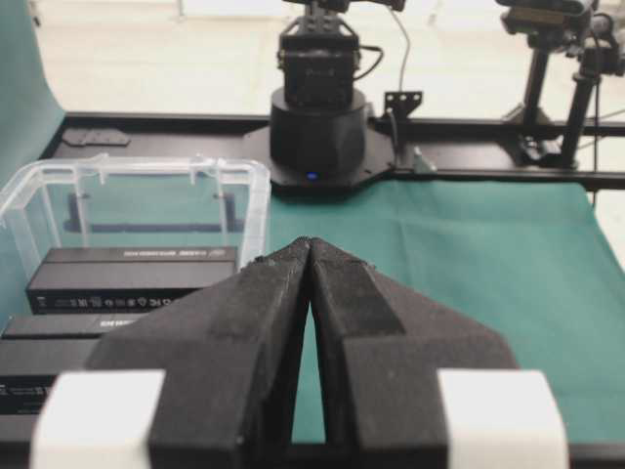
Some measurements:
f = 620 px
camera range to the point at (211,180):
49.2 cm
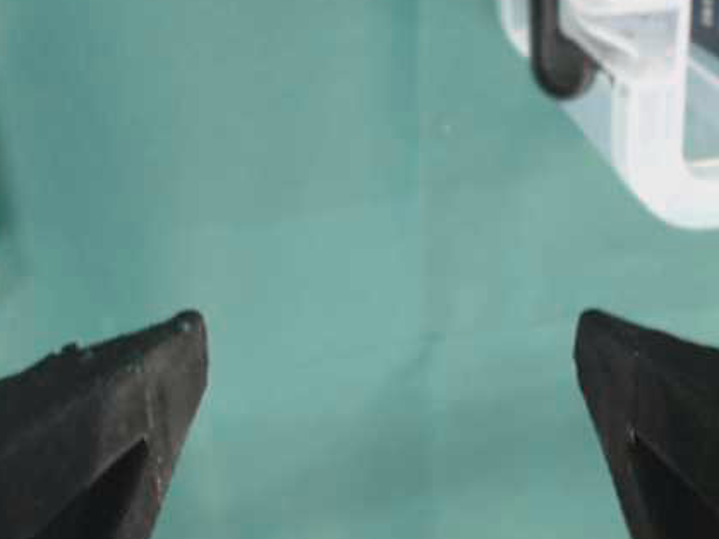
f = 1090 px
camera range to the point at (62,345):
45.7 cm
